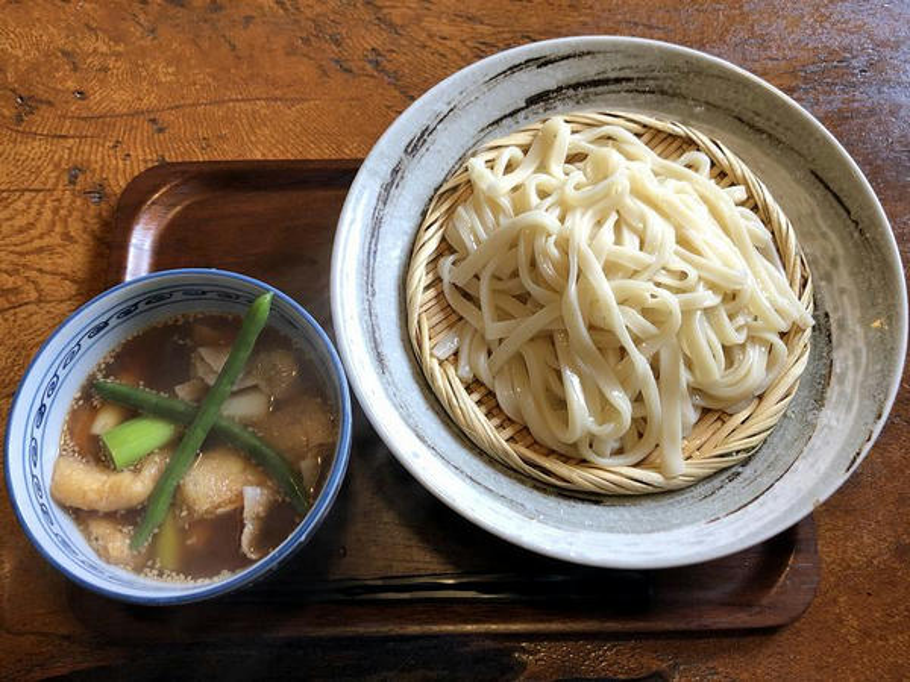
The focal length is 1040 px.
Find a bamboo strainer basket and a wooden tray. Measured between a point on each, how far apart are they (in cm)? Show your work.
Bamboo strainer basket: pixel (513, 437), depth ≈ 49.2 cm
Wooden tray: pixel (379, 500), depth ≈ 47.7 cm
Offset in the image plane ≈ 6.8 cm
Depth offset = 49.2 − 47.7 = 1.5 cm
Straight-line distance = √(offset in the image plane² + depth offset²) = √(6.8² + 1.5²) = 7.0 cm
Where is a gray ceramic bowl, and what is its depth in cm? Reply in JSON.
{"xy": [801, 193], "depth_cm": 52.9}
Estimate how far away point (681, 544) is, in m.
0.443
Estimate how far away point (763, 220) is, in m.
0.523
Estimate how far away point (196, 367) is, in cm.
46.5
